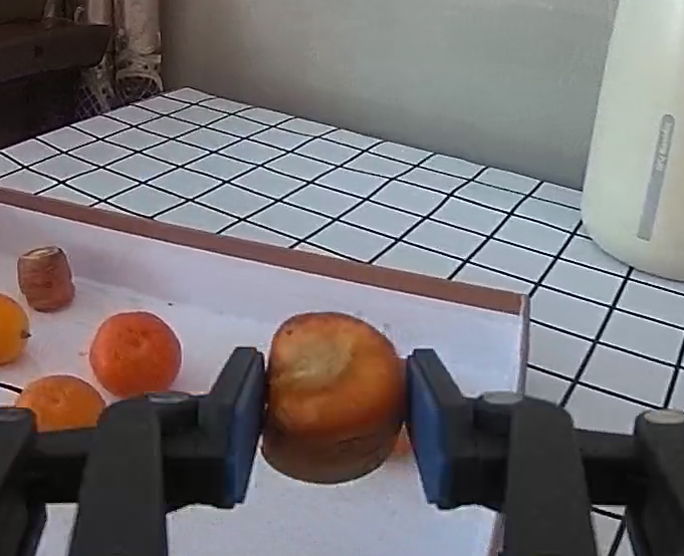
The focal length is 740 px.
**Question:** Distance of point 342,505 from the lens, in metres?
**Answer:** About 0.279 m

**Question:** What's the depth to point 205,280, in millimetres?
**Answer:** About 379 mm

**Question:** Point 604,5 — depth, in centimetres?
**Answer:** About 52.4 cm

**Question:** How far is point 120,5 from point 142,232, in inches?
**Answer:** About 17.7 in

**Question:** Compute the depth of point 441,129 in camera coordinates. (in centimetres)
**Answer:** About 64.1 cm

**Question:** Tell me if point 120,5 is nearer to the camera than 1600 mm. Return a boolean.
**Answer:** True

